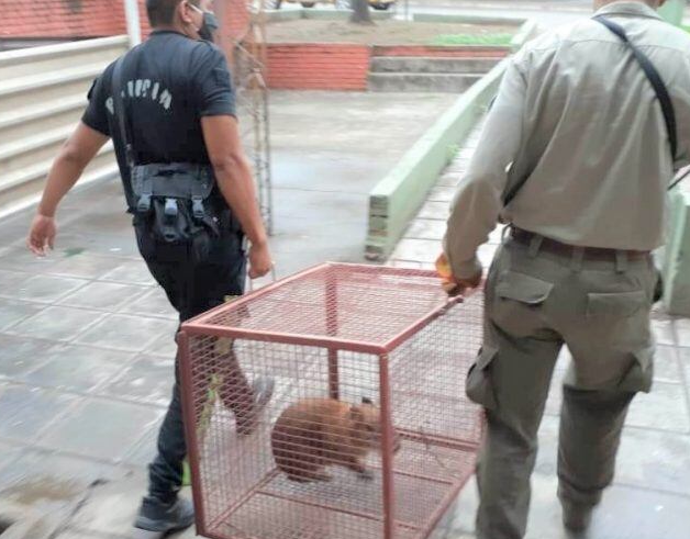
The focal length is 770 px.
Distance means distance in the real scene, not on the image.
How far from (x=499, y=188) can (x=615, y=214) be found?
13.2 inches

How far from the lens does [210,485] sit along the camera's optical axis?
2763 mm

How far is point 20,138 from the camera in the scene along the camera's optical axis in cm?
684

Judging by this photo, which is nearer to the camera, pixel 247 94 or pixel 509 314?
pixel 509 314

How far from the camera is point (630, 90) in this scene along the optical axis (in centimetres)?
205

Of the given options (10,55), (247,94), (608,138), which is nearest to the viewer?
(608,138)

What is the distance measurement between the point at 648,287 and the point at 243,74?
209 inches

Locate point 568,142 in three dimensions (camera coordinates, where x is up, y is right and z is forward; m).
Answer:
(0.35, 0.61, 2.11)

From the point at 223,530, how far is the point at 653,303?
5.43 feet

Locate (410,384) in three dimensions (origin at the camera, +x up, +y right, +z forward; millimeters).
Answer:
(-406, 230, 2719)

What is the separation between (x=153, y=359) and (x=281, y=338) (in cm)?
209

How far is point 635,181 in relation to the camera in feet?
6.97

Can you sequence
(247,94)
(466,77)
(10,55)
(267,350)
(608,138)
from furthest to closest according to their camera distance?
(466,77), (247,94), (10,55), (267,350), (608,138)

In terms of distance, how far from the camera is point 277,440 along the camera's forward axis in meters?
2.68

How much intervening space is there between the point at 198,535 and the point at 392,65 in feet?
41.5

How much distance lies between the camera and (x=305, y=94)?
13980 mm

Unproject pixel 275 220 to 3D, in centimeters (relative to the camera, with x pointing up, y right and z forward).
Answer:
(43, -61, 679)

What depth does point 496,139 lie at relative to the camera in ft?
6.90

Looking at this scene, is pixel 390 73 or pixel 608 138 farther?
pixel 390 73

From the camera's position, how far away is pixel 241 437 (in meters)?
2.75

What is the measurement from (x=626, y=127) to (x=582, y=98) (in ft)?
0.47

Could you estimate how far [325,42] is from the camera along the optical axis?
15157mm
